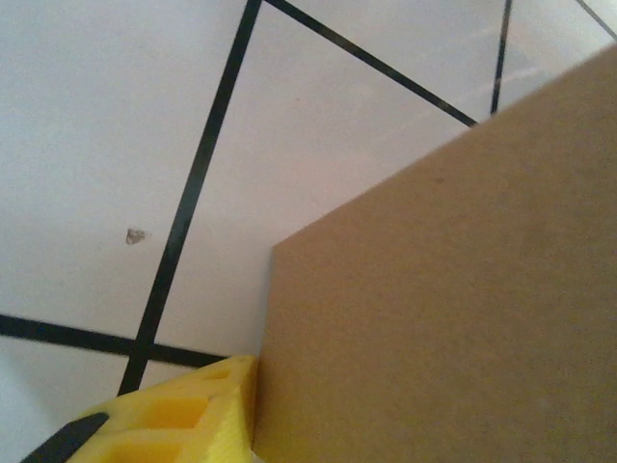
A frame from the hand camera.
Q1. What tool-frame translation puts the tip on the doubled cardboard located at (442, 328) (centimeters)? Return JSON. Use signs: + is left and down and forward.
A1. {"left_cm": -1.7, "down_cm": -3.8, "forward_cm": -2.8}

